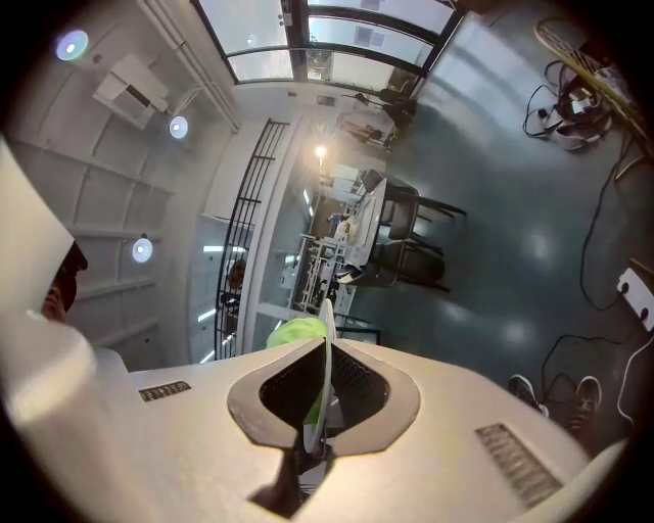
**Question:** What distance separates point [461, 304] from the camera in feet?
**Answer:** 2.9 ft

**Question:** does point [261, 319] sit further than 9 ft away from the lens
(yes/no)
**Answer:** Yes

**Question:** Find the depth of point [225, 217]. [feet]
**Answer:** 12.5 ft

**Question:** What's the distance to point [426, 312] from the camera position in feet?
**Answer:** 4.0 ft

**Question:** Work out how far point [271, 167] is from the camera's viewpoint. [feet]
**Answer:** 11.9 ft

